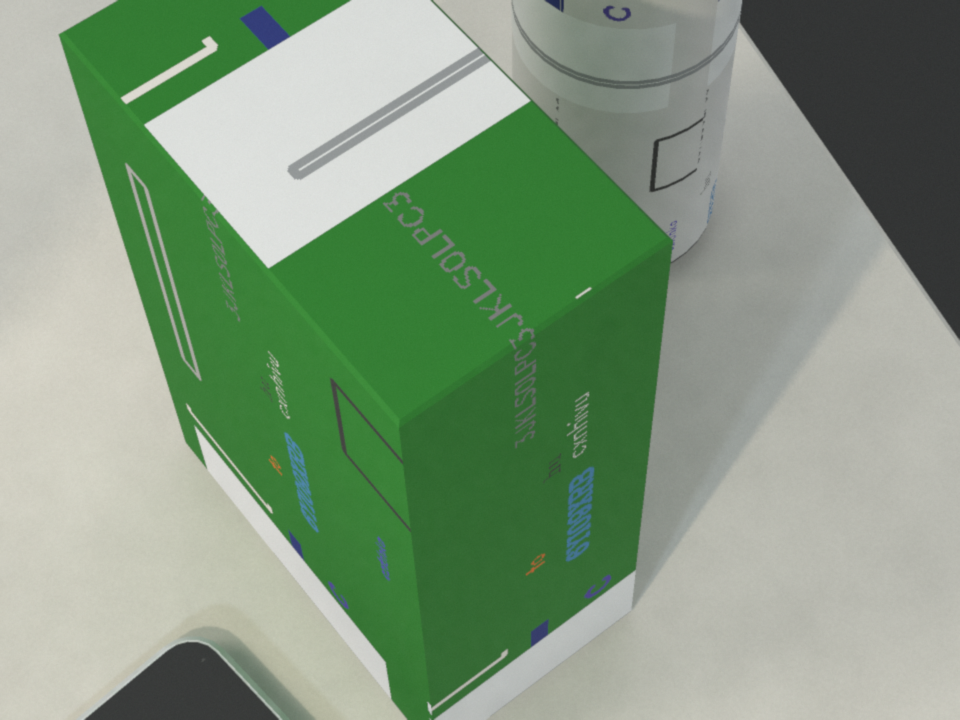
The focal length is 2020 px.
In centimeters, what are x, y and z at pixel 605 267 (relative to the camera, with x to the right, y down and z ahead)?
(2.1, -1.6, 33.9)

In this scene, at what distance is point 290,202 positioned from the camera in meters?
0.347

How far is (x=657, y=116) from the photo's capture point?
0.464 metres

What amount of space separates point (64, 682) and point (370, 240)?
0.181 meters

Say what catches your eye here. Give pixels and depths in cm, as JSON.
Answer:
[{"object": "box", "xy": [389, 322], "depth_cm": 33.4}]

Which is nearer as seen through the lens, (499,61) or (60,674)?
(60,674)

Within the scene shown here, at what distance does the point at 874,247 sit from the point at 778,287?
0.094 feet

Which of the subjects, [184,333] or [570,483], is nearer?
[570,483]

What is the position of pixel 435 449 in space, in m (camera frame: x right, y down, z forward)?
(-0.007, 0.015, 0.340)

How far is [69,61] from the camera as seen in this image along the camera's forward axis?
1.221 feet

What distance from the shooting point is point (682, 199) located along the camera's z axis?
0.500 metres

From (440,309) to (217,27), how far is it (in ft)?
0.240

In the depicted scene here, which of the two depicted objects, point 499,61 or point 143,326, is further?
point 499,61

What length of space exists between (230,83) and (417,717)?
163 mm

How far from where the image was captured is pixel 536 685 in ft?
1.545

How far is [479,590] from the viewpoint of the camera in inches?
15.84

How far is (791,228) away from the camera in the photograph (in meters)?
0.534

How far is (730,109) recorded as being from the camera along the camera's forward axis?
554mm
